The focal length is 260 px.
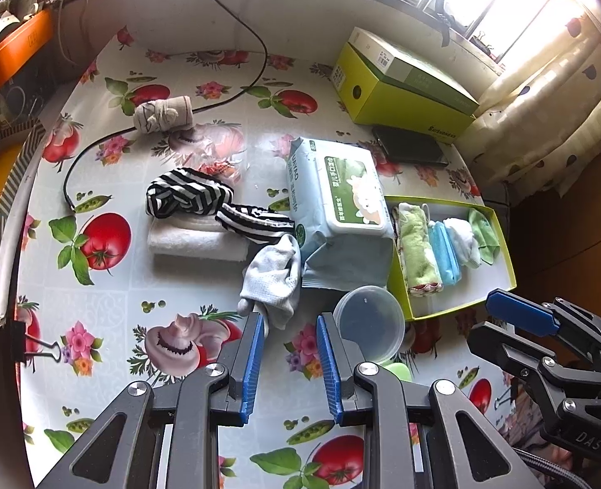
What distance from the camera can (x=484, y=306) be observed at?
334 mm

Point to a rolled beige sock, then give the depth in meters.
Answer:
(162, 113), 0.258 meters

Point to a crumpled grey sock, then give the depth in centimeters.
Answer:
(273, 280), 20.7 centimeters

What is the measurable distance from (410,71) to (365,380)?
404 millimetres

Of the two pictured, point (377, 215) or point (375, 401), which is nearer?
point (375, 401)

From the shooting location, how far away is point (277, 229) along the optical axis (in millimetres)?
245

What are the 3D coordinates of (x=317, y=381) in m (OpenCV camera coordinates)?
(0.019, 0.137, 0.231)

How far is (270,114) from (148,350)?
0.349 m

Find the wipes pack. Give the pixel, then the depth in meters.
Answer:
(339, 197), 0.237 meters

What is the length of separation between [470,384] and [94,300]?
1.628ft

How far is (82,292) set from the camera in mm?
193

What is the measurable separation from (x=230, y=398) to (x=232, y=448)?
19.1 centimetres

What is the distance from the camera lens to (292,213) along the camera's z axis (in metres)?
0.277

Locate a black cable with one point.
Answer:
(89, 147)

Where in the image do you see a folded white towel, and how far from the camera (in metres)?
(194,243), 0.227 metres

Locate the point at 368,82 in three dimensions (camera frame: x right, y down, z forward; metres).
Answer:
(0.108, -0.253, 0.335)

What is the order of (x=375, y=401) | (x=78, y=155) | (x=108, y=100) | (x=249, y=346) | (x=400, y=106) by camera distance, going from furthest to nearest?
1. (x=400, y=106)
2. (x=108, y=100)
3. (x=78, y=155)
4. (x=249, y=346)
5. (x=375, y=401)

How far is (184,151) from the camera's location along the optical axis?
0.286 m

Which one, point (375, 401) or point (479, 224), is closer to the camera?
point (375, 401)

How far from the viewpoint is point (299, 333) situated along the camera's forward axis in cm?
24.5

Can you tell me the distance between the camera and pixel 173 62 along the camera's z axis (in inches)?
13.83

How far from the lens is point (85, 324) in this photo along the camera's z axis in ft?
0.601
